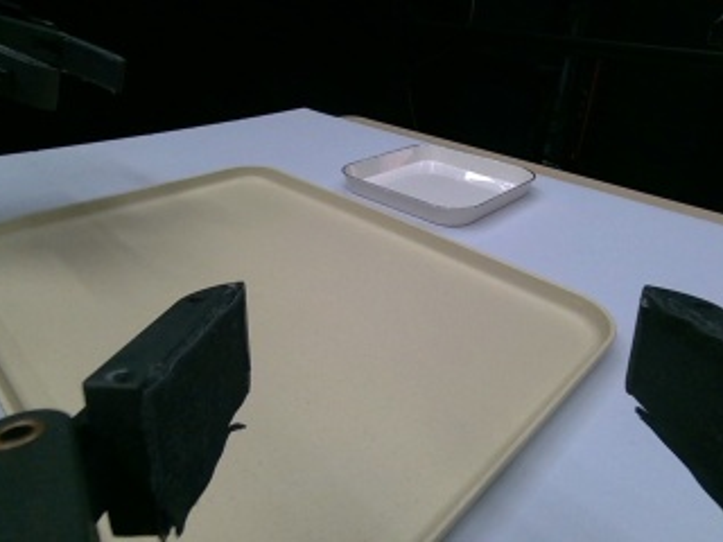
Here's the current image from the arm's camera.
How far is it from pixel (28,172) over to pixel (536,118)? (in mm)

It's about 1426 millimetres.

Can you tell how far the tabletop at (636,260) is from the camera? (in mm)

The depth is 360 millimetres.

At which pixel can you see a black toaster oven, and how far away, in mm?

I can't find the black toaster oven in this picture.

Is pixel (626,299) or pixel (577,394) the nearer one?

Pixel (577,394).

